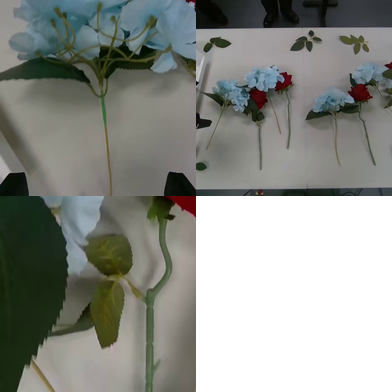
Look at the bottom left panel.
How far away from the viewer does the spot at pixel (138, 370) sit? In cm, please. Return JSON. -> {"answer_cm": 24.3}
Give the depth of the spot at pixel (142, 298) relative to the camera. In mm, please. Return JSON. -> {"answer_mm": 216}
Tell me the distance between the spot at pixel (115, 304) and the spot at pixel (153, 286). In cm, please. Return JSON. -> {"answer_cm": 3.6}
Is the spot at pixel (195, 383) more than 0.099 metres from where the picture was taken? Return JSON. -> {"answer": true}
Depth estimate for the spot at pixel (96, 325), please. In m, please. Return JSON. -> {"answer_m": 0.168}
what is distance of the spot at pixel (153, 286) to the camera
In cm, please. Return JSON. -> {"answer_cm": 21.3}
